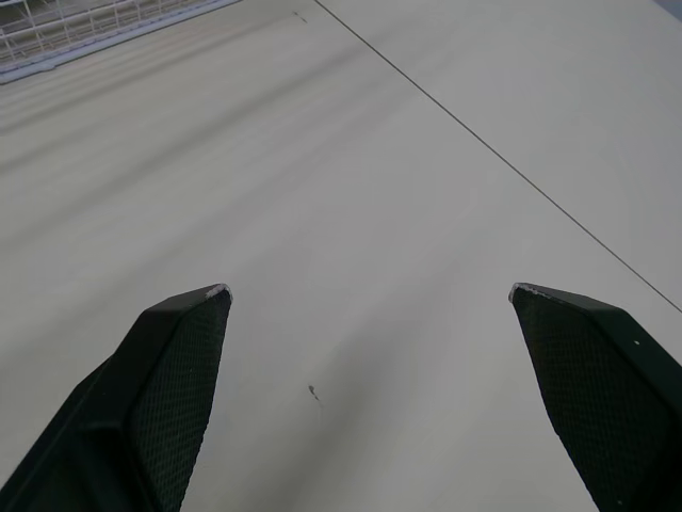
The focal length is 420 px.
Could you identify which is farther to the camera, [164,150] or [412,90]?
[412,90]

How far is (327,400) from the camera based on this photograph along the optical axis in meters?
0.168

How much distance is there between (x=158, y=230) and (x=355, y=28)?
21.6cm

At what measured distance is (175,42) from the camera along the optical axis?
246 millimetres

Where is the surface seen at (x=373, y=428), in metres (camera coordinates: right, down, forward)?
(0.013, 0.068, 0.169)

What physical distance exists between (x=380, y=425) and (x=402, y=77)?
238mm

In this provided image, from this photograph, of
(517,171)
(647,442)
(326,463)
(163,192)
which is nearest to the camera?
(647,442)

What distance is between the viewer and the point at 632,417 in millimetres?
62

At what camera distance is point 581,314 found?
75 mm

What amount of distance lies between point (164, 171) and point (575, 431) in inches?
7.89

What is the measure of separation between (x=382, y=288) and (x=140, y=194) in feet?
0.407

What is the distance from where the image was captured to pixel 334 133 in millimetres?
252

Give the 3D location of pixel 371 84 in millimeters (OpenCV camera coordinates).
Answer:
(21, -120, 283)

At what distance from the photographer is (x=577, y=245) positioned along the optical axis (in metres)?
0.264

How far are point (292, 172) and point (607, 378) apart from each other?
189mm

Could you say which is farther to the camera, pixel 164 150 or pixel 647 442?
pixel 164 150

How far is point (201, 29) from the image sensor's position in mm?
261

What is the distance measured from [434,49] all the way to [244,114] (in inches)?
6.84

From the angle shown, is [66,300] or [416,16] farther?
[416,16]

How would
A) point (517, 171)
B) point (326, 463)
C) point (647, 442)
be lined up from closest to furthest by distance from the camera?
point (647, 442) < point (326, 463) < point (517, 171)

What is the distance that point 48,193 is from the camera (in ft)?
0.608

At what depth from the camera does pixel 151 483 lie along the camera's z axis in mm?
61

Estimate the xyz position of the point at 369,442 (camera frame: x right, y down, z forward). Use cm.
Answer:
(1.2, 7.2, 16.5)
